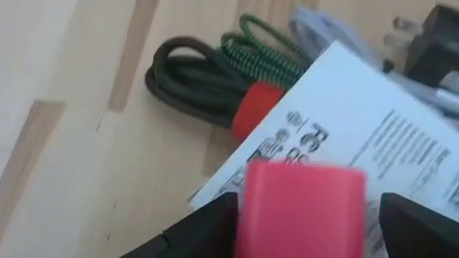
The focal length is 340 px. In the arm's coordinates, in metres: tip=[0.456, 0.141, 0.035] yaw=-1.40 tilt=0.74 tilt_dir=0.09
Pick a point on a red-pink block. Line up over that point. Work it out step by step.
Red-pink block: at (298, 233)
Going straight down, the gripper lands at: (311, 204)
Offset right in the image ≈ -0.007 m
Offset up in the image ≈ -0.012 m
Image right, in the arm's axes = (cos(yaw), sin(yaw)) = (cos(-1.40), sin(-1.40)) = (0.170, -0.985)
Image up, in the arm's axes = (-sin(yaw), cos(yaw)) = (0.985, 0.170)
Move = offset right × image right + offset up × image up = -0.007 × (0.170, -0.985) + (-0.012) × (0.985, 0.170) = (-0.013, 0.005) m
Target = tip + move = (0.456, 0.141) + (-0.013, 0.005) = (0.443, 0.146) m
Length of the move = √((-0.013)² + 0.005²) = 0.014 m
Lined up to begin with (within 0.02 m)? 0.014 < 0.02, so yes
